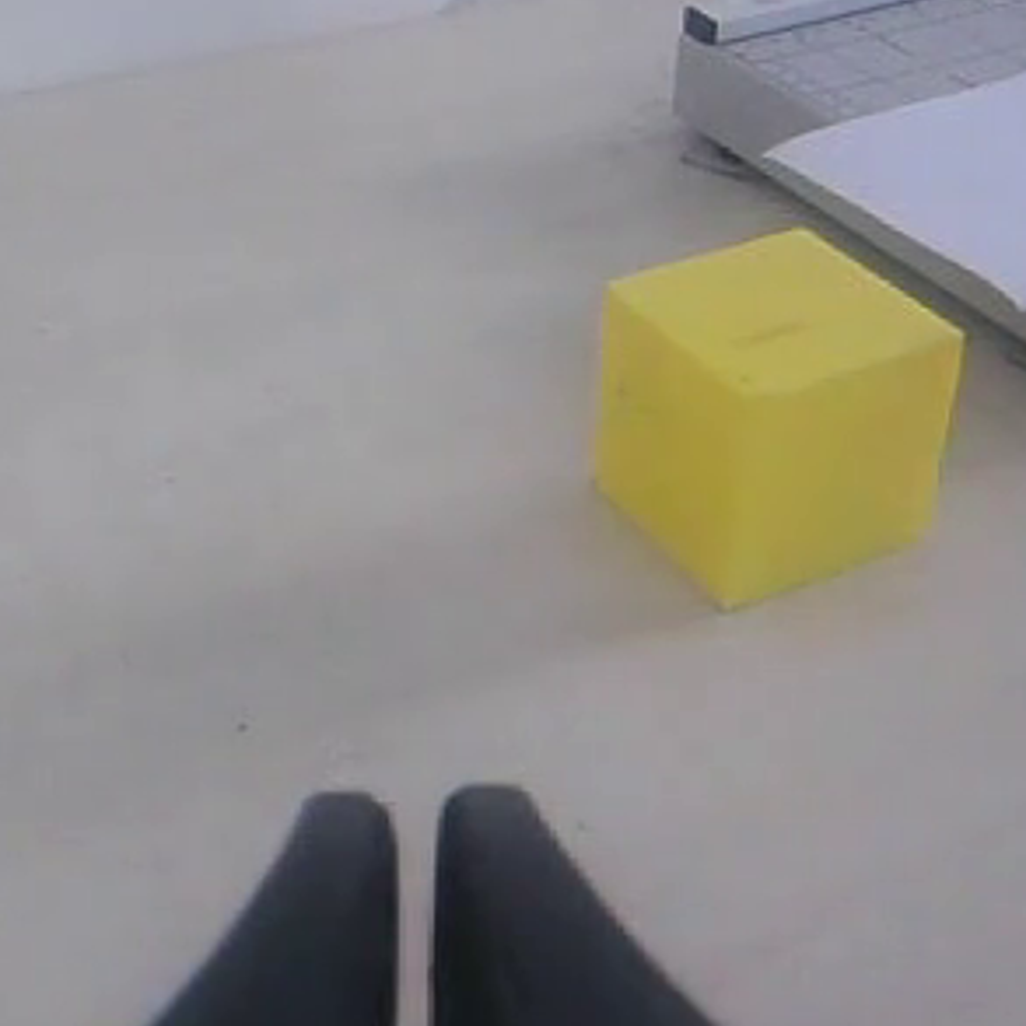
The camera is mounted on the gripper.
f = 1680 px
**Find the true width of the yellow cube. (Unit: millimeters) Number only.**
90

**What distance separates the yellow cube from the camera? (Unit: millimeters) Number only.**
369

